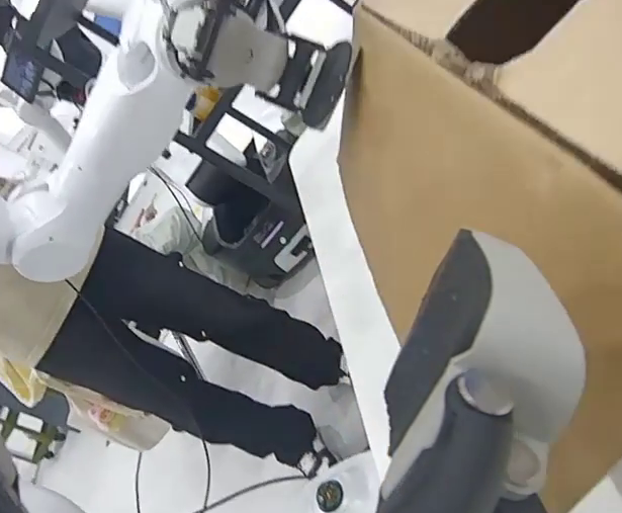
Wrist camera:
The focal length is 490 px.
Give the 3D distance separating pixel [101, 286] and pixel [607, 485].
That's roughly 40 inches.

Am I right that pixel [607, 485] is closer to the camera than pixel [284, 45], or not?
yes

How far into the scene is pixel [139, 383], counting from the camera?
42 inches from the camera.

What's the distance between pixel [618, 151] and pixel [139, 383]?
It's about 43 inches.

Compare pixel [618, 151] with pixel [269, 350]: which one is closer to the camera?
Pixel [618, 151] is nearer.

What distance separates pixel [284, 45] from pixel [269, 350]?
Best guess: 41 inches.

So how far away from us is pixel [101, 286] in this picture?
It's 42 inches away.

